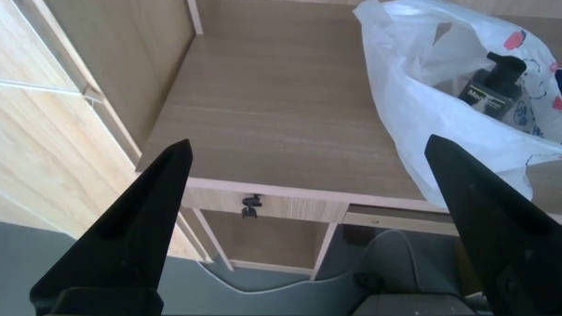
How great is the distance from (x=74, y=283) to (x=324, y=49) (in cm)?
59.9

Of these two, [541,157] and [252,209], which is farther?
[252,209]

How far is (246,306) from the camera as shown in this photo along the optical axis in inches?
38.76

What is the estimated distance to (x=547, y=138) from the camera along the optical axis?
0.401m

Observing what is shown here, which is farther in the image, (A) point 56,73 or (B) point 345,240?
(B) point 345,240

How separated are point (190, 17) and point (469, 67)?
50.0cm

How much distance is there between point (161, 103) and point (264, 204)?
0.255 metres

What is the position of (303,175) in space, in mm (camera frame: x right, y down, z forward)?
(33, 25, 440)

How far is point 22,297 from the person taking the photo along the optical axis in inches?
39.31

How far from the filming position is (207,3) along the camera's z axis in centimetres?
62.9

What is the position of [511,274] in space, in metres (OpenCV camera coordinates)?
(0.061, 0.031, 0.081)

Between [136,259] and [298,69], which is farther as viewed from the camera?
[298,69]

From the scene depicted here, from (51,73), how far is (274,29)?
41.6 cm

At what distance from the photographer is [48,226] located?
98.6cm

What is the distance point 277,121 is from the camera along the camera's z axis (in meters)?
0.496

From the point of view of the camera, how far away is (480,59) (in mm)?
462

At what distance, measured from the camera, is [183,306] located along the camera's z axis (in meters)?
0.982

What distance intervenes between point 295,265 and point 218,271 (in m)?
0.281

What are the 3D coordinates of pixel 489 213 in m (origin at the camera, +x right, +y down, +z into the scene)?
(0.061, 0.016, 0.090)

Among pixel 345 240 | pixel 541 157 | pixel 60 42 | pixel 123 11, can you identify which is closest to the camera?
pixel 60 42

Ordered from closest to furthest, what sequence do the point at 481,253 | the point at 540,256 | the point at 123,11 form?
the point at 540,256 < the point at 481,253 < the point at 123,11

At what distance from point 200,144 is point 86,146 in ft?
0.601

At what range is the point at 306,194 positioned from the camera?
43.6cm
